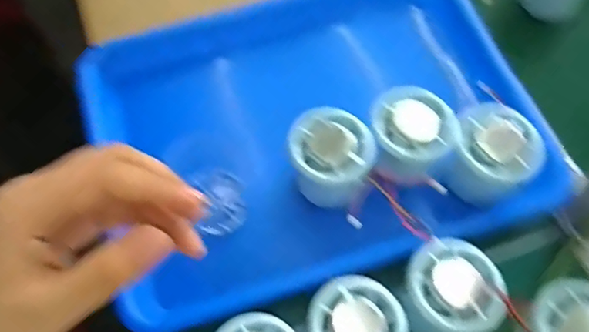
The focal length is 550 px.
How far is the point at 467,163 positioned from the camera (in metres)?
0.378

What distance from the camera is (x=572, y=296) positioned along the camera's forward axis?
1.119 feet

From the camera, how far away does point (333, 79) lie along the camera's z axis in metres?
0.511

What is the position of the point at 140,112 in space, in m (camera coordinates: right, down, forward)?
(-0.136, -0.047, 0.483)

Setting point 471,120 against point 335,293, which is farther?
point 471,120

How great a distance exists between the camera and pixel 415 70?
0.496 metres

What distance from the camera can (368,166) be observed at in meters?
0.375

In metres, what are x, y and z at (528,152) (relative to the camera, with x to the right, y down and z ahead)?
(0.161, -0.010, 0.377)

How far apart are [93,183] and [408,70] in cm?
33.7

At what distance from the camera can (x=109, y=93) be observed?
465mm

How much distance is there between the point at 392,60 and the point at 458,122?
134 millimetres

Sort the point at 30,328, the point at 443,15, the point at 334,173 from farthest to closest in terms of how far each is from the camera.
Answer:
the point at 443,15, the point at 334,173, the point at 30,328

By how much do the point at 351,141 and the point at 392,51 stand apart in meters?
0.155

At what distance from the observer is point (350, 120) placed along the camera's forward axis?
1.272 feet

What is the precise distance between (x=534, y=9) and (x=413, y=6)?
11.7cm

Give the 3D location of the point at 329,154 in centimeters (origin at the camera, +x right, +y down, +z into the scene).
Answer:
(2.4, -0.8, 37.5)

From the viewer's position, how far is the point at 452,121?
1.266 ft

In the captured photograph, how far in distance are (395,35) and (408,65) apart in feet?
0.096

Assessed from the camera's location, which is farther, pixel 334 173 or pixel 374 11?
pixel 374 11

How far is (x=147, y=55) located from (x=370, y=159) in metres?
0.218

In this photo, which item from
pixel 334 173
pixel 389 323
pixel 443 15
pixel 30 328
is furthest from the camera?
pixel 443 15

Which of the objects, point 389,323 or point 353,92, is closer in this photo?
point 389,323

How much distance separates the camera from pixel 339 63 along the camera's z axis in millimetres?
506
